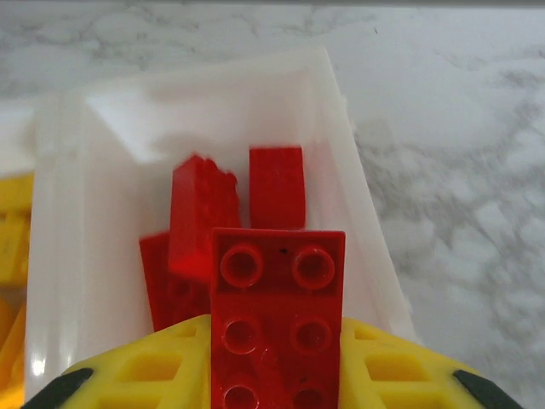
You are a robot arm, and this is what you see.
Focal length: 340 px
Can you tell how far the point at [208, 377] is from the camera? In metres, please. Roughly is fine.
0.07 meters
Tell me the distance from the viewpoint to the point at [235, 161]. In metres, please. Roughly is fine.
0.22 meters
I want to know how far the point at [455, 64] is from the point at [294, 357]. In metres, please. Roughly is fine.
0.25 meters
In terms of depth, which comes first from the camera: the point at [294, 357] or the point at [535, 197]?
the point at [294, 357]
Based on this photo, what's the distance between the point at [61, 350] and the point at [235, 161]? In metres, please. Roughly is fine.
0.14 meters
